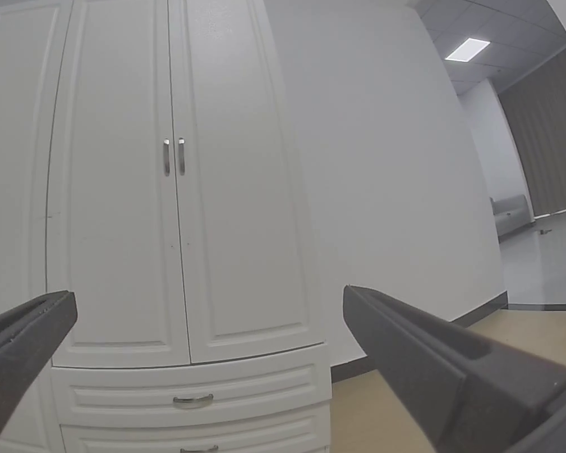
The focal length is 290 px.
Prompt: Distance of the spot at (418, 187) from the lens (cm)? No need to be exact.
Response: 174 centimeters from the camera.

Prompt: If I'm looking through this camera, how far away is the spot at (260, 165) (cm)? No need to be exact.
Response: Somewhere near 88 centimeters.

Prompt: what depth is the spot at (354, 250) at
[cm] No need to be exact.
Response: 158 centimeters.

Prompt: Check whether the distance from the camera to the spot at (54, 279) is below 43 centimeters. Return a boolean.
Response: false

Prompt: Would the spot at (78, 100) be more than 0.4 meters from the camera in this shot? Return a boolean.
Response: true

